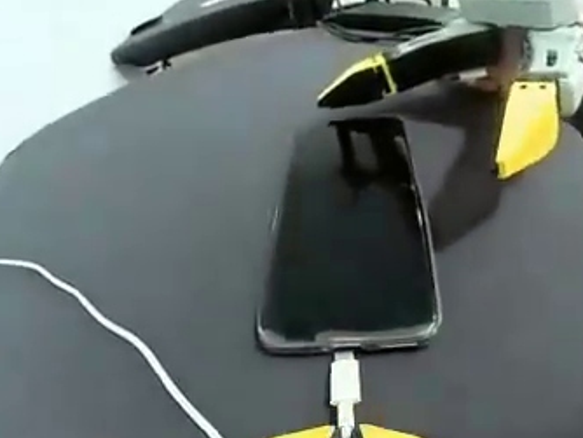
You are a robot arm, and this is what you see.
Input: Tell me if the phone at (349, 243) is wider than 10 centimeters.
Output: No
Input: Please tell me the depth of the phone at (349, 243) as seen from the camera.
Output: 0.176 meters
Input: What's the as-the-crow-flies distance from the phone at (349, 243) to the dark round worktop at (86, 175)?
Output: 0.273 meters
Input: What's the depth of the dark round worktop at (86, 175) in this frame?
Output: 0.281 meters
